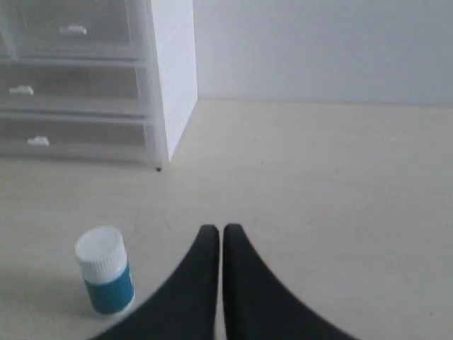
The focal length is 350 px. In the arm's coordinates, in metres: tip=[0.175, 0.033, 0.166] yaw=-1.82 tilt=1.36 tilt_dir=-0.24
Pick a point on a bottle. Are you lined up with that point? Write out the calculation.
Bottle: at (106, 270)
Where the gripper would land if lowered vertically: below the image
Gap right in the image ≈ -0.095 m
Gap up in the image ≈ 0.100 m
Image right, in the arm's axes = (cos(yaw), sin(yaw)) = (cos(-1.82), sin(-1.82)) = (-0.247, -0.969)
Image up, in the arm's axes = (-sin(yaw), cos(yaw)) = (0.969, -0.247)
Move = gap right * image right + gap up * image up = -0.095 * (-0.247, -0.969) + 0.100 * (0.969, -0.247) = (0.120, 0.067) m
Target = tip + move = (0.175, 0.033) + (0.120, 0.067) = (0.295, 0.100) m
Length of the move = sqrt(0.120^2 + 0.067^2) = 0.137 m
Lined up (within 0.02 m)? 0.137 >= 0.02, so no
